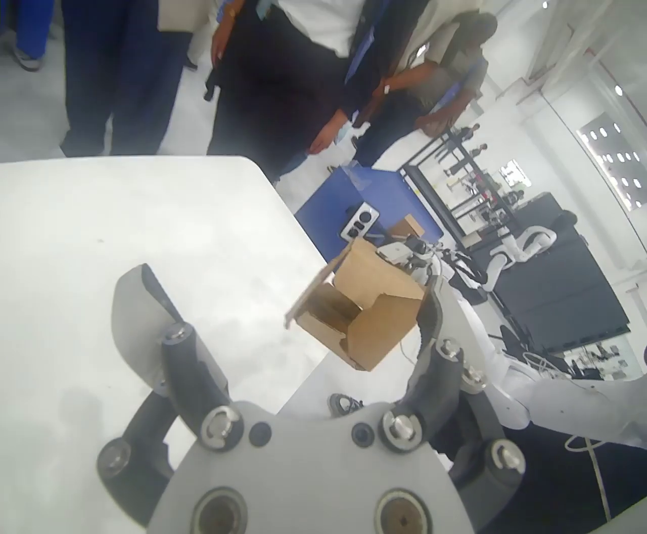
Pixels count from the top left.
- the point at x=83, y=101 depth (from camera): 791 millimetres
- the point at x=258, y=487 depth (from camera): 48 millimetres
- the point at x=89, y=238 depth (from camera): 379 millimetres
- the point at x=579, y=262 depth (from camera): 3110 millimetres
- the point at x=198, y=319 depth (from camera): 429 millimetres
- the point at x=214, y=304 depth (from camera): 459 millimetres
